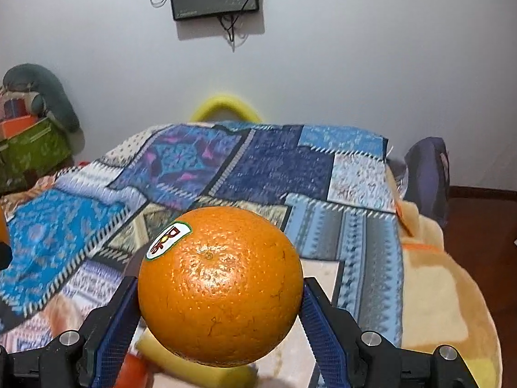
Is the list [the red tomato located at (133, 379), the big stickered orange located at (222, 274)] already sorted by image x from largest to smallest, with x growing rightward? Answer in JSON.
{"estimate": "no"}
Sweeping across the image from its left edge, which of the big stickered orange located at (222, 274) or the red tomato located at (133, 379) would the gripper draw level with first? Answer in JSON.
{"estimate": "the red tomato"}
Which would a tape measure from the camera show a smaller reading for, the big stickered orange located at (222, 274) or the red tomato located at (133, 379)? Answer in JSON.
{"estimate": "the big stickered orange"}
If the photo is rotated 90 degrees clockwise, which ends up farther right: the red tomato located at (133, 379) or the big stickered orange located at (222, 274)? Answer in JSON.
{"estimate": "the big stickered orange"}
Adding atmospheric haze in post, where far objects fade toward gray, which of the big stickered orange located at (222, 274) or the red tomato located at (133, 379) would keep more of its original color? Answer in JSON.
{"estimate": "the big stickered orange"}
